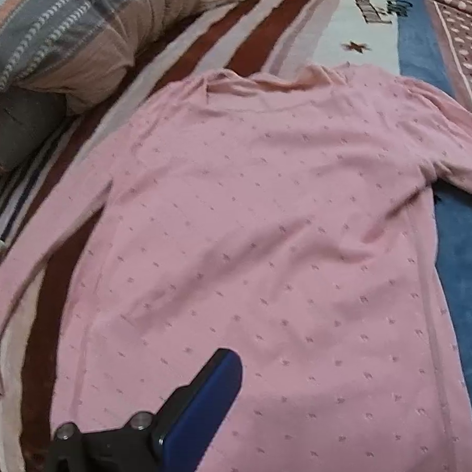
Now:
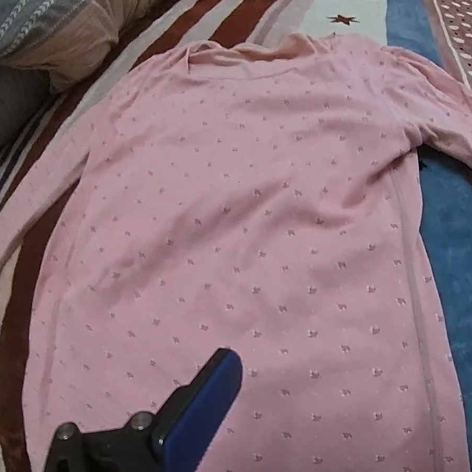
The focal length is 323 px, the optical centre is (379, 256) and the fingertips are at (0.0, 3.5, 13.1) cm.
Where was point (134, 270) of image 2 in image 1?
[165, 301]
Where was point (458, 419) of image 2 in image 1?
[470, 438]
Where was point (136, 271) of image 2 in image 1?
[167, 302]
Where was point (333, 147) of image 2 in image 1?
[352, 184]
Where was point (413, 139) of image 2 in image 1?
[428, 176]
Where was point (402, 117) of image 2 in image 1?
[417, 152]
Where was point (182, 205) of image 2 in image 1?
[210, 239]
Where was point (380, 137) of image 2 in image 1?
[397, 174]
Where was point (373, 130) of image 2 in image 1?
[390, 167]
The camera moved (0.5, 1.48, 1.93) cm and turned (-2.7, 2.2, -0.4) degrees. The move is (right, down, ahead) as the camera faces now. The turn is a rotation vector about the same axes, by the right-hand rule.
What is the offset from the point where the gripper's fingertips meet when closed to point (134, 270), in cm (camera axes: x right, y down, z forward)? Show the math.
In image 1: (165, 301)
Lens distortion: too large to triangulate
Depth ≈ 19.7 cm
Right of the camera ≈ -19.1 cm
Down from the camera ≈ 1.0 cm
Offset = (right, down, depth) − fingertips = (-19.1, 1.0, 19.7) − (0.0, 3.5, 13.1) = (-19.1, -2.5, 6.6) cm
Between the fingers? no
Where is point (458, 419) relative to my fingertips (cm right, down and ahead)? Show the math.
In image 1: (470, 438)
Lens distortion: too large to triangulate
Depth ≈ 19.0 cm
Right of the camera ≈ 5.2 cm
Down from the camera ≈ 10.8 cm
Offset = (right, down, depth) − fingertips = (5.2, 10.8, 19.0) − (0.0, 3.5, 13.1) = (5.2, 7.3, 5.9) cm
Between the fingers? no
